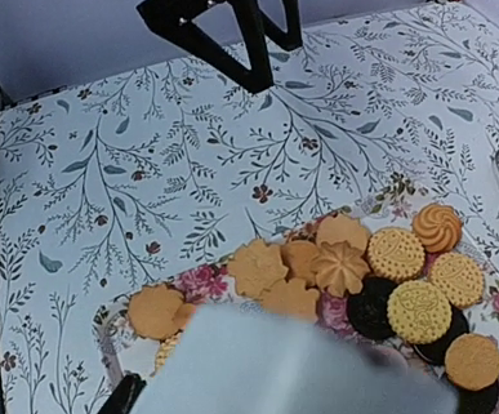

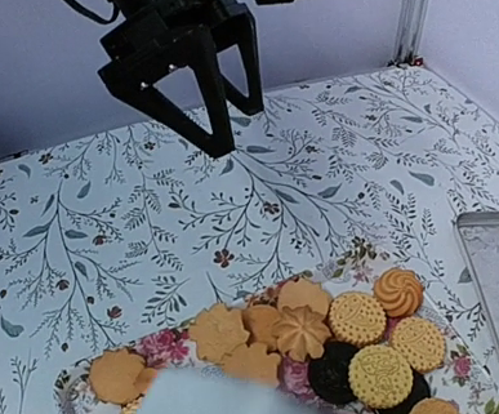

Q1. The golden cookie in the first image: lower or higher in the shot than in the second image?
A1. higher

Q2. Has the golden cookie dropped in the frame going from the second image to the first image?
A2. no

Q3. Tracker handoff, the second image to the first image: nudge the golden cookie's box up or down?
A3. up

